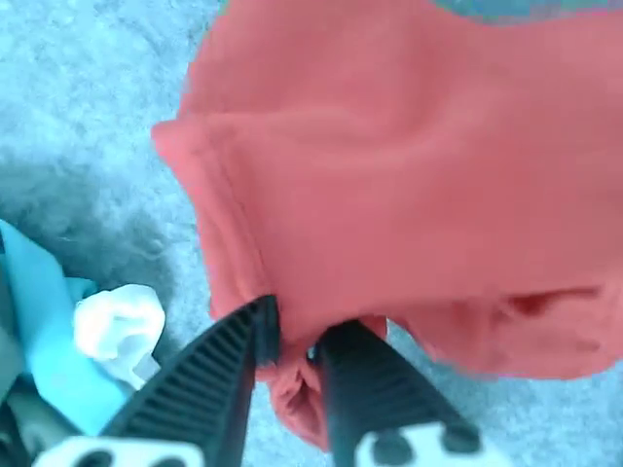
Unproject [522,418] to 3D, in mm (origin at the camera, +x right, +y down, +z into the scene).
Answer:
(122, 106, 254)

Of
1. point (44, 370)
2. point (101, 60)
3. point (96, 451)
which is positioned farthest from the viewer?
point (101, 60)

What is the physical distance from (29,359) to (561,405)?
0.890 feet

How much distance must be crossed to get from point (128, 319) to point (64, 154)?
0.090 m

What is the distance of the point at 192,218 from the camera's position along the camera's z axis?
8.93 inches

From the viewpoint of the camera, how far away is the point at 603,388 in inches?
9.72

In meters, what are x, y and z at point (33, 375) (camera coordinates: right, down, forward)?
(-0.116, 0.059, 0.185)

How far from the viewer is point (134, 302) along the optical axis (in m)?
0.202

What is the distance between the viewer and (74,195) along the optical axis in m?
0.226

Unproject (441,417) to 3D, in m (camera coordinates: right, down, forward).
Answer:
(0.024, 0.034, 0.082)

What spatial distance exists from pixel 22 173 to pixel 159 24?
10.3 centimetres

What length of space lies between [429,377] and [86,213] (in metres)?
0.206

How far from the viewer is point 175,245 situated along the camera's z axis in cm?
23.2

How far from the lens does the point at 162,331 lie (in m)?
0.245

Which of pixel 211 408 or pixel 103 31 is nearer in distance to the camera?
pixel 211 408

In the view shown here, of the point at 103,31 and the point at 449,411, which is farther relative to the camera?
the point at 103,31

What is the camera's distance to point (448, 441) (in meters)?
0.075

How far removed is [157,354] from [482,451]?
0.212 metres

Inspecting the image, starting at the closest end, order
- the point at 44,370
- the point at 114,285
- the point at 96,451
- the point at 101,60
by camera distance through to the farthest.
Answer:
the point at 96,451
the point at 44,370
the point at 101,60
the point at 114,285

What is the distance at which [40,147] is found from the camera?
0.721 feet

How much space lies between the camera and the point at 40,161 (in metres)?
0.222

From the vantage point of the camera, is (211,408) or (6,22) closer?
(211,408)
